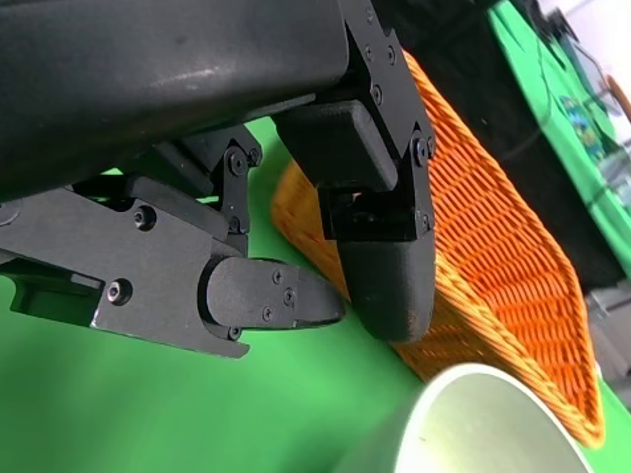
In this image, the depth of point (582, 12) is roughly 1.684 m.
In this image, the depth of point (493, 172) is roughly 0.429 m.
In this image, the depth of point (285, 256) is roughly 0.324 m.
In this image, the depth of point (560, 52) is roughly 1.264 m.
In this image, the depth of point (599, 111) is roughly 1.282 m.
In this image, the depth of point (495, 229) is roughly 0.447 m.
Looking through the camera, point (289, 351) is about 0.289 m away.
